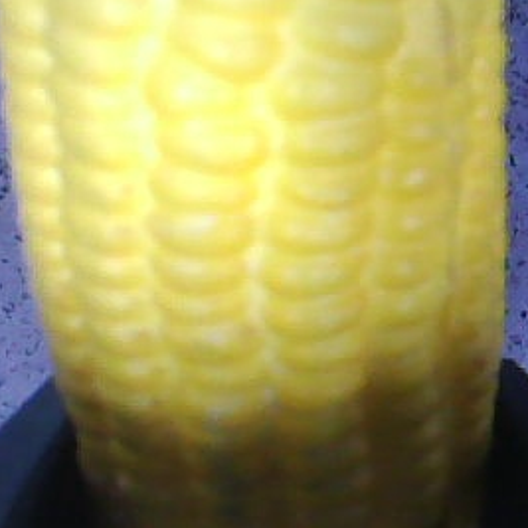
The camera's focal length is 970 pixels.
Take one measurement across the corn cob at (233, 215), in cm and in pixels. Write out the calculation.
Physical span ~ 4.3 cm
Endpoints: (24, 222), (505, 206)
Apparent span = sqrt((505 - 24)**2 + (222 - 206)**2) = 481 px
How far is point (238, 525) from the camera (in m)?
0.089
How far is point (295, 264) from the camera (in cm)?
7.8
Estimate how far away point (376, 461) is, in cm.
8.7
